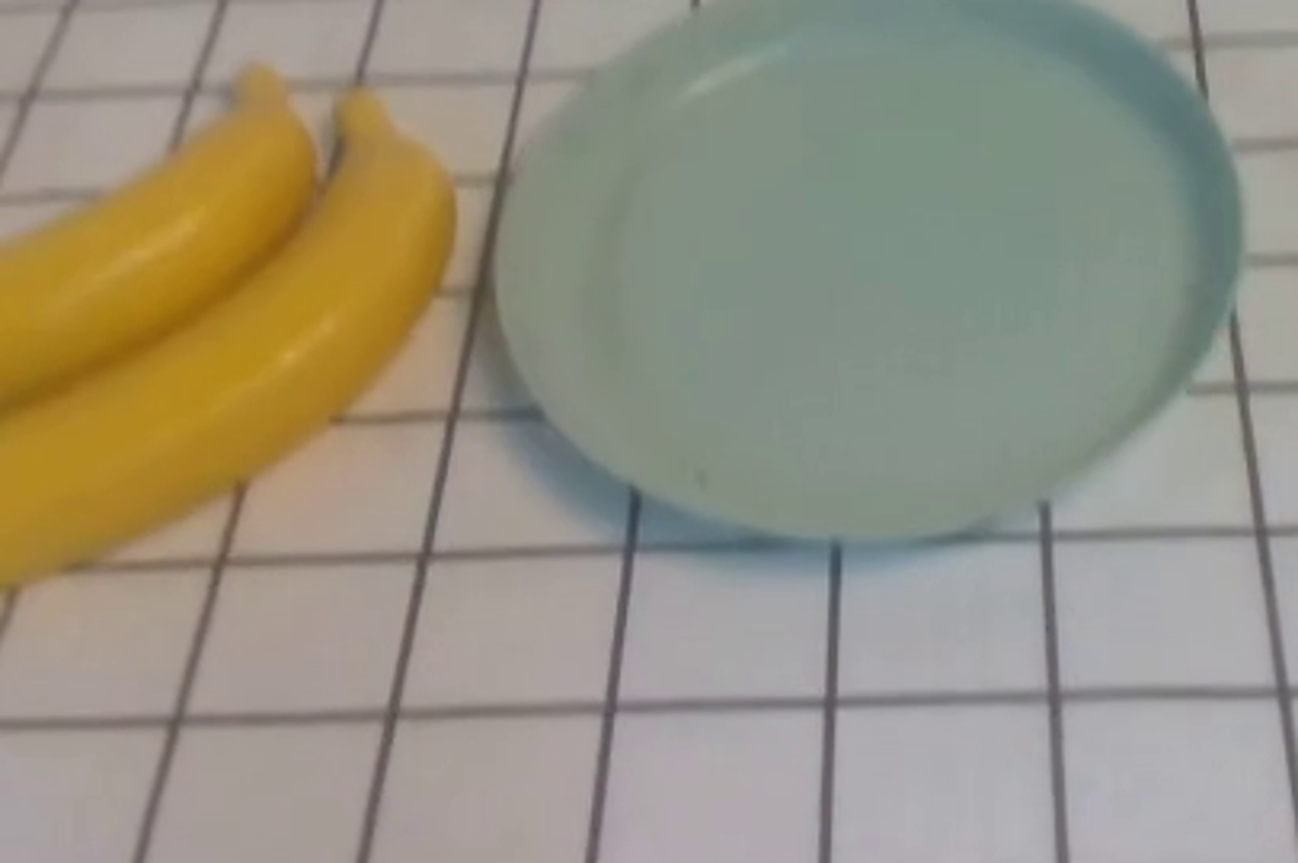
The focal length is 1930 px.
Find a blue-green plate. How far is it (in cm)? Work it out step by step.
Location: (867, 247)
Edges: (493, 274), (1243, 235)
Span in the image = sqrt((1243 - 493)**2 + (274 - 235)**2) = 751 px
True span ~ 18.9 cm
Depth = focal length * true span / span in the image = 1930 * 18.9 / 751 = 48.6 cm
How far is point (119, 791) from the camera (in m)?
0.429
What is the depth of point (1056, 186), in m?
0.510
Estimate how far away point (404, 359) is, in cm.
49.8
